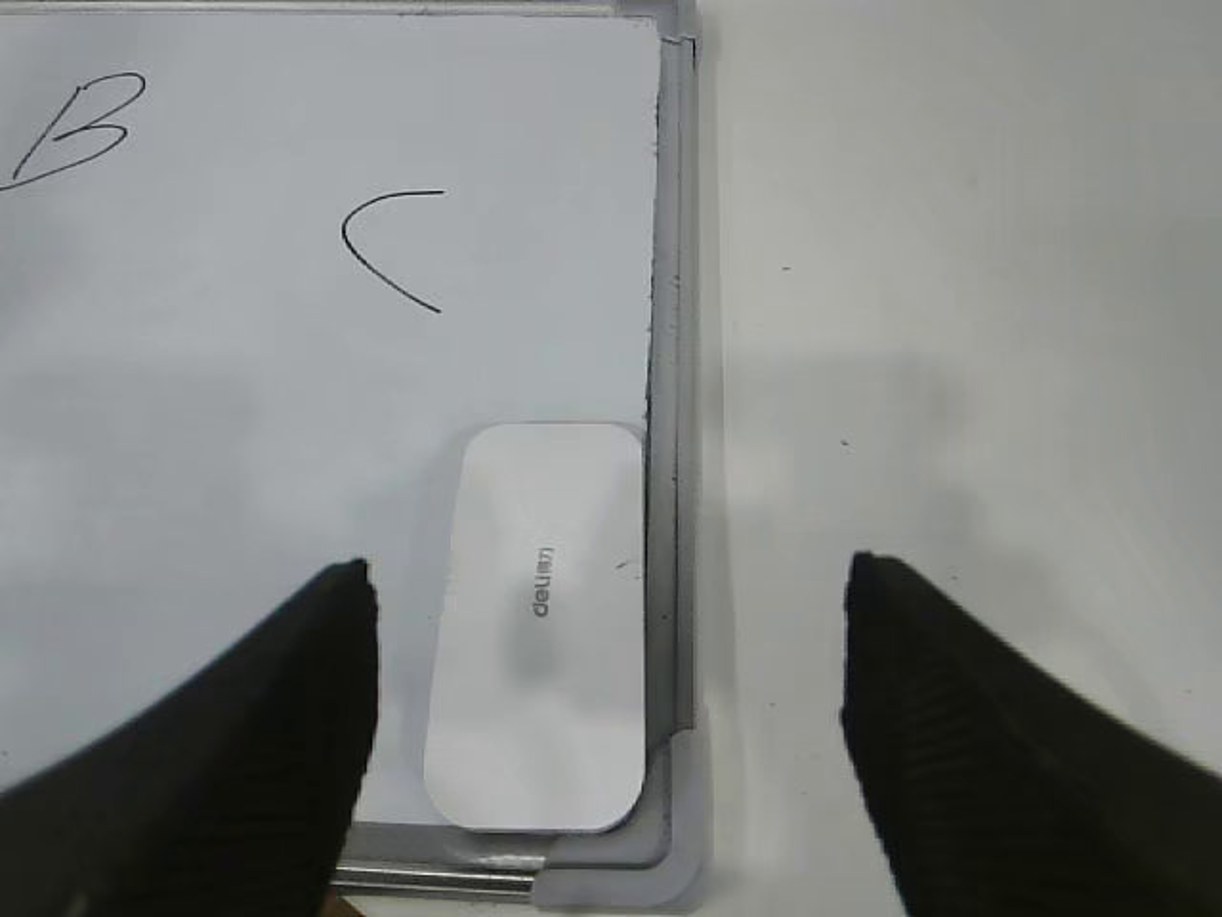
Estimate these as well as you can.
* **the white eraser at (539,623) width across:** 6.0 cm
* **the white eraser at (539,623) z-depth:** 27.2 cm
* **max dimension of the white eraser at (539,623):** 13.0 cm
